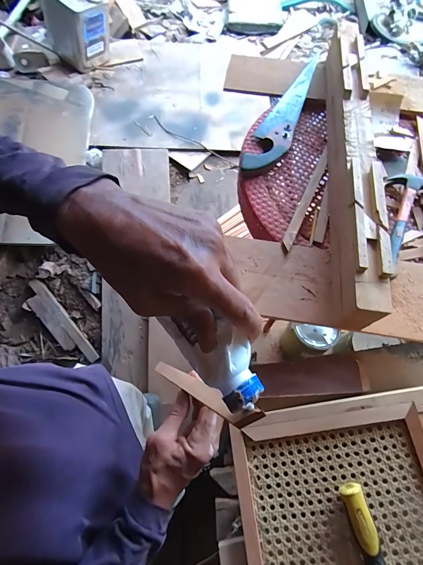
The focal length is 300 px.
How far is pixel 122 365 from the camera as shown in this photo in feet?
4.37

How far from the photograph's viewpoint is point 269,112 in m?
0.72

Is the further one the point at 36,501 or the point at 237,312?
the point at 36,501

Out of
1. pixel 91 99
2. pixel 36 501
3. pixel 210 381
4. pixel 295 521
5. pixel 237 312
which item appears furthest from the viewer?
pixel 91 99

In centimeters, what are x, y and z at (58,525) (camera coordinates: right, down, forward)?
(-14.6, 23.2, 30.8)

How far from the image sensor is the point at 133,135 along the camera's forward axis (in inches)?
59.54

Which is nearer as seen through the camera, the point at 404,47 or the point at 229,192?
the point at 229,192

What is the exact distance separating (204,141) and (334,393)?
1.37 metres

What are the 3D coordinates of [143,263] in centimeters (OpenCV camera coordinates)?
(-4.4, -1.3, 20.0)

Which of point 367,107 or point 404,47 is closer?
point 367,107

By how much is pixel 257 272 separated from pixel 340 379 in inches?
9.59

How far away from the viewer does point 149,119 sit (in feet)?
5.07

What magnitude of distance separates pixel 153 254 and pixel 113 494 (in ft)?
1.24

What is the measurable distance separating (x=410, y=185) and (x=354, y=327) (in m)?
0.35

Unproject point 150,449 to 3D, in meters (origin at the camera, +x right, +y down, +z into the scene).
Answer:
(-0.069, 0.190, 0.358)

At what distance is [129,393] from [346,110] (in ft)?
2.47

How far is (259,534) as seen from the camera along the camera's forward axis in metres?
0.46

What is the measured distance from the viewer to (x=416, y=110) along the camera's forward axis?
0.73 meters

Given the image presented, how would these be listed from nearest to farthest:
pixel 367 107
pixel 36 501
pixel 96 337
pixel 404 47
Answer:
1. pixel 36 501
2. pixel 367 107
3. pixel 96 337
4. pixel 404 47

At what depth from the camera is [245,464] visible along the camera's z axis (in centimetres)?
49.0

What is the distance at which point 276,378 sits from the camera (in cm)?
54.4

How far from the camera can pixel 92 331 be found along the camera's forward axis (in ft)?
4.46

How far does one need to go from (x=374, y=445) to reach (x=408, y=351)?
20.8 centimetres
